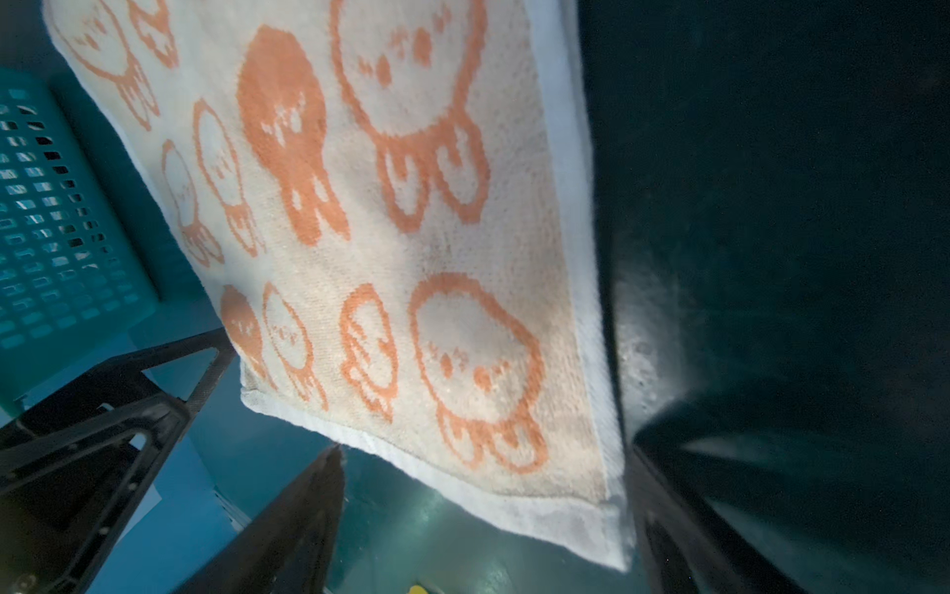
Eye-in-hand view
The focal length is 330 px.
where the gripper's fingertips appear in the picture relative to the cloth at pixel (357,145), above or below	below
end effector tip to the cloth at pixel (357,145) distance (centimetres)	9
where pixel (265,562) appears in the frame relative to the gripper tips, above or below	below
